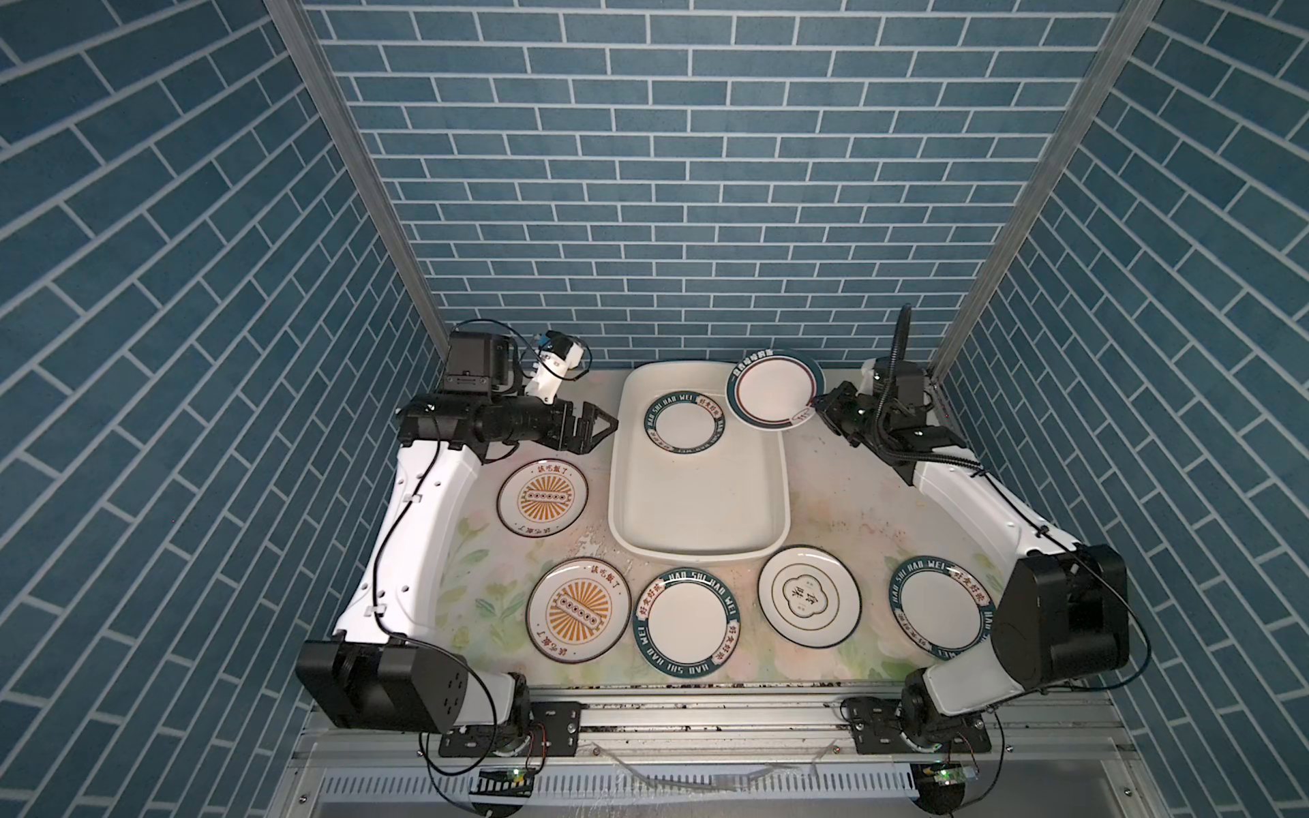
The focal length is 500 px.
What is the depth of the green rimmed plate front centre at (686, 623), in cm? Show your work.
Opposite edges: (647, 584), (725, 662)
Physical size ≈ 17.9 cm
Size in pixels = √((725 - 647)² + (662 - 584)²) = 110 px
Distance = focal length × physical size / size in pixels = 500 × 17.9 / 110 = 81.4 cm
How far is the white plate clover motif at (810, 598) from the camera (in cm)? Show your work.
Opposite edges: (757, 598), (862, 598)
Physical size ≈ 18.2 cm
Size in pixels = 862 - 757 = 105 px
Distance = focal length × physical size / size in pixels = 500 × 18.2 / 105 = 86.7 cm
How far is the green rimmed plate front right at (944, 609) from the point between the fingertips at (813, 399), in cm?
42.8
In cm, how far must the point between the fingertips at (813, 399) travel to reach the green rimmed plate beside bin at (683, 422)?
33.2
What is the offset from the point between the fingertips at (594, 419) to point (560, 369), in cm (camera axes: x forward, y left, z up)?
-8.0, 3.1, 6.6
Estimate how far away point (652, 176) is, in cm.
90.0
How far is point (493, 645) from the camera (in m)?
0.835
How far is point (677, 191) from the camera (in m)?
0.923
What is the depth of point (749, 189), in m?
0.920
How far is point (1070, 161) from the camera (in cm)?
86.2
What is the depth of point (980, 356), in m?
1.113
